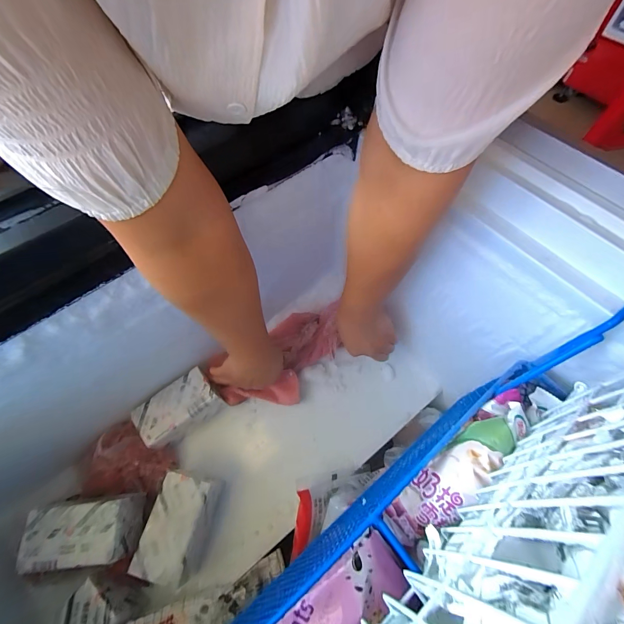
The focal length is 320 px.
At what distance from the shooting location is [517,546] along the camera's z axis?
0.510 feet

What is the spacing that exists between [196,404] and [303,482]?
19.5 cm

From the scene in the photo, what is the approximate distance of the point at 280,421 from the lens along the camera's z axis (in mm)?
532

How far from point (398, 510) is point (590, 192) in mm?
303

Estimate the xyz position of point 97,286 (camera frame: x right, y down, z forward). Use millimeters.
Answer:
(-199, -24, 294)

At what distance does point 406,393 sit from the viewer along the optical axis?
1.775 ft

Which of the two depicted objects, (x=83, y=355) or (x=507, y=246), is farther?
(x=83, y=355)

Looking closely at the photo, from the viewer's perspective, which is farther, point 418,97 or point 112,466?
point 112,466

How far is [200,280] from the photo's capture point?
0.253m

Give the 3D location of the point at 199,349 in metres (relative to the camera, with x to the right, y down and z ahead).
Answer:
(-0.173, 0.058, 0.488)

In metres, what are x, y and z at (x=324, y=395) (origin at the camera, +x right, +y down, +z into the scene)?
(0.022, 0.144, 0.550)

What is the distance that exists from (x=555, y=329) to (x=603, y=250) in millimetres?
76

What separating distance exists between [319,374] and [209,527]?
10.91 inches

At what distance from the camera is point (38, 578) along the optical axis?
40.6cm

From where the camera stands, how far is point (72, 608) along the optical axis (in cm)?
38.1

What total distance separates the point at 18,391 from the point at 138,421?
173 millimetres

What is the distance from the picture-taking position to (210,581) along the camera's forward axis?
43.3cm

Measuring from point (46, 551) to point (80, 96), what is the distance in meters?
0.508

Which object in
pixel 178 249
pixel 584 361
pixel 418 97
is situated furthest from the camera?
pixel 584 361

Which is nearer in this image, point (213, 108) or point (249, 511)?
point (213, 108)

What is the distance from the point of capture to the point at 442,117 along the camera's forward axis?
0.166 meters

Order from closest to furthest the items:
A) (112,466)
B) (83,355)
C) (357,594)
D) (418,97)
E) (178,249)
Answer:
(418,97) → (178,249) → (357,594) → (83,355) → (112,466)

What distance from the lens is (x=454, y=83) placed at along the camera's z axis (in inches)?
6.00
